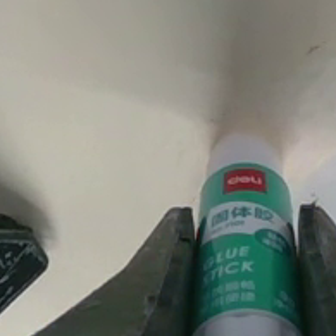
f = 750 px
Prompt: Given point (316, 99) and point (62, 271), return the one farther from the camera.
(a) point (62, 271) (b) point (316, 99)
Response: (a) point (62, 271)

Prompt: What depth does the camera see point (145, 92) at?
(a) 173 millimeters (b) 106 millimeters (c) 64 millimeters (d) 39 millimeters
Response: (a) 173 millimeters

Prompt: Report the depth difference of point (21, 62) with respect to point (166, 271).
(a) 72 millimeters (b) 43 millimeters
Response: (a) 72 millimeters

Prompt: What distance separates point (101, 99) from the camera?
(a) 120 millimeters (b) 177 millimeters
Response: (b) 177 millimeters

